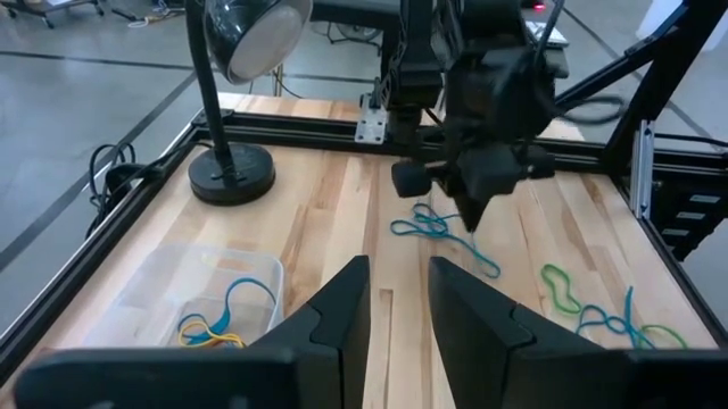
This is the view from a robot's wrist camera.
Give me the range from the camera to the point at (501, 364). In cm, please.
The camera is 6.2 cm from the point at (501, 364).
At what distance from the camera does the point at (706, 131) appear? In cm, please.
About 233.0 cm.
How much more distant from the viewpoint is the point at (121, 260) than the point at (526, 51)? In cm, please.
14.4 cm.
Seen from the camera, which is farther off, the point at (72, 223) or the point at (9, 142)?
The point at (9, 142), it's more distant.
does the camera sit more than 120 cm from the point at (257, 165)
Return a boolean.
False
